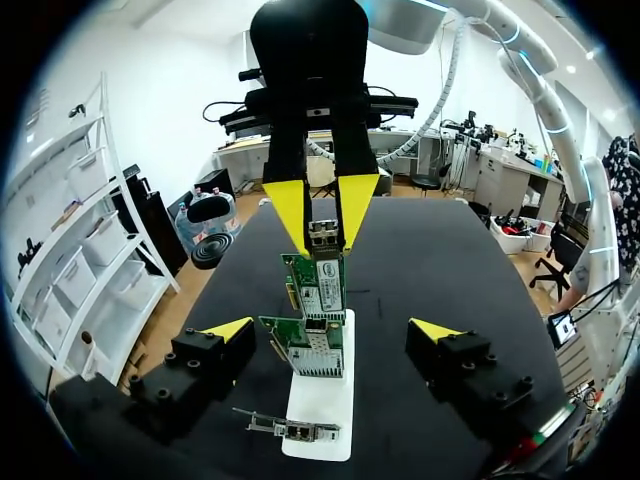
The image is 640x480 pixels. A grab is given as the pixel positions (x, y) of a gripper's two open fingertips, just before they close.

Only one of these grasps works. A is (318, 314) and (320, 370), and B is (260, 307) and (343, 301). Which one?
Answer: A

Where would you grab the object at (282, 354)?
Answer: [[257, 339], [355, 337]]

